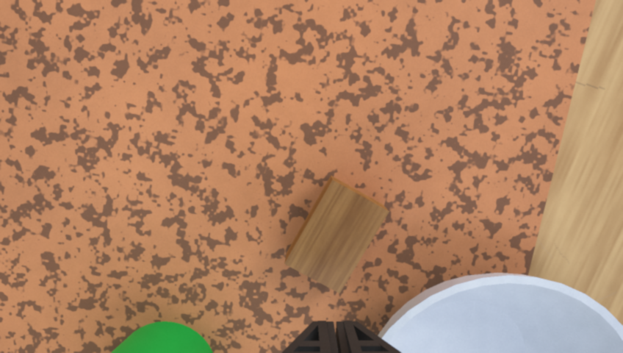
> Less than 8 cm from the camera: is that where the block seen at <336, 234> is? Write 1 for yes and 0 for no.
0
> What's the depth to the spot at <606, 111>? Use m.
0.168 m
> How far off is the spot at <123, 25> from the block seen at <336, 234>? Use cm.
12.9 cm
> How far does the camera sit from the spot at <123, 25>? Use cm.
16.1 cm
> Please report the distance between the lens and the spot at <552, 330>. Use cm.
16.6 cm
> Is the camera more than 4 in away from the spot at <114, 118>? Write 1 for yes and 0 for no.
1
